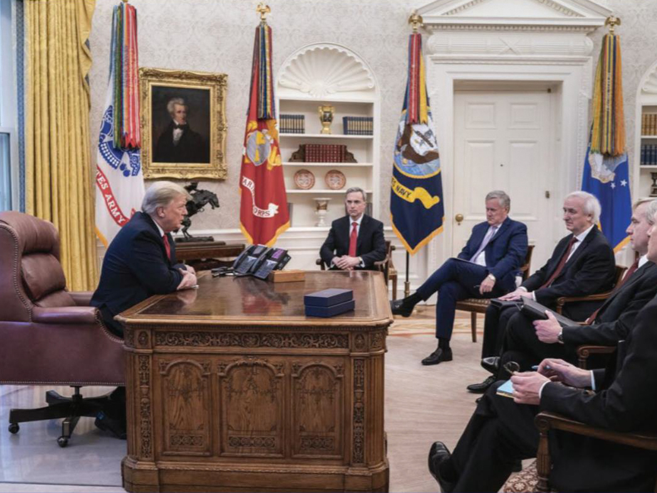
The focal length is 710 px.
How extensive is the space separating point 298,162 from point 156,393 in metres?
4.46

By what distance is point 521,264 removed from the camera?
507cm

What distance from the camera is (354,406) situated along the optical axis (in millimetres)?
2783

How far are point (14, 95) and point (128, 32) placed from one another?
105cm

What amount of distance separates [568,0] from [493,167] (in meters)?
1.75

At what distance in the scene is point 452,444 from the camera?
3.45 m

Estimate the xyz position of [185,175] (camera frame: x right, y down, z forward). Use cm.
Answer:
(-135, -67, 668)

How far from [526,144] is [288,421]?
211 inches

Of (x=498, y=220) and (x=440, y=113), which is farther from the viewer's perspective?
(x=440, y=113)

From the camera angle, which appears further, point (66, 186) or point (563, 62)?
point (563, 62)

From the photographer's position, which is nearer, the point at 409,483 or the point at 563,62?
the point at 409,483

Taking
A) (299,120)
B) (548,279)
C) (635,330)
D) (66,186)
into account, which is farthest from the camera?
(299,120)

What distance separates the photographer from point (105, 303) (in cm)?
341

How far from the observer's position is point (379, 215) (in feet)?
23.7

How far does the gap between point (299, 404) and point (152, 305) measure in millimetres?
813

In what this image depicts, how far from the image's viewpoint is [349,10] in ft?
22.8

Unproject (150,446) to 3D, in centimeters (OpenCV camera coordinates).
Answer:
(-72, 81, 287)

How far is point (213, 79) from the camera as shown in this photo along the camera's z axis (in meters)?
6.68

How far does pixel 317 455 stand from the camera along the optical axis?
9.28 ft

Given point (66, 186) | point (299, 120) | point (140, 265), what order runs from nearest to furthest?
1. point (140, 265)
2. point (66, 186)
3. point (299, 120)

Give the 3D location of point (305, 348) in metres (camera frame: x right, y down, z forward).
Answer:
(-0.09, 0.40, 2.79)

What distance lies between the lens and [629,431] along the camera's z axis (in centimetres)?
189

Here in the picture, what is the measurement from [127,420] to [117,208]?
3.38 metres
